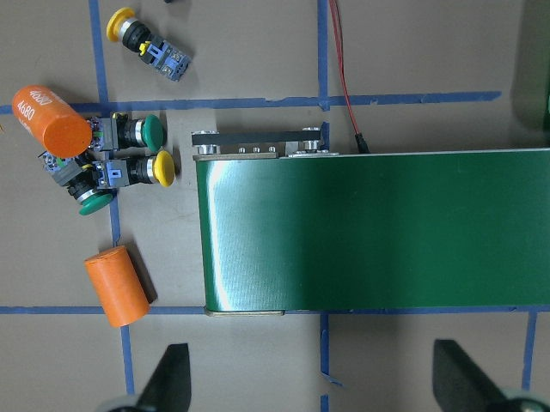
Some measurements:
1. Guess how far pixel (257, 355) is from the lens. In mm, please. Reply in plain English.
Depth: 480 millimeters.
2. How far is pixel (326, 208) from where the picture was taken (mm)? Reply in plain English.
That's 368 millimeters.
3. Is it the case that pixel (328, 266) is closer to the camera than pixel (10, 386)?
yep
4. Looking at this photo, what's the depth of pixel (204, 141) (mm)? Reply in plain English.
Somewhere near 369 millimeters.
5. Give the 3D distance separating pixel (204, 141) and pixel (328, 266). In mm, please. Reply in plain English.
Somewhere around 166 millimeters.
6. Range to pixel (66, 74) (mm)? Reply in plain English.
Close to 435 millimeters.
7. the camera and pixel (427, 148) less than 1000 millimeters apart?
yep
8. Between pixel (66, 74) and pixel (257, 355), what's the distance (mm)? Reply in plain English.
Close to 387 millimeters.
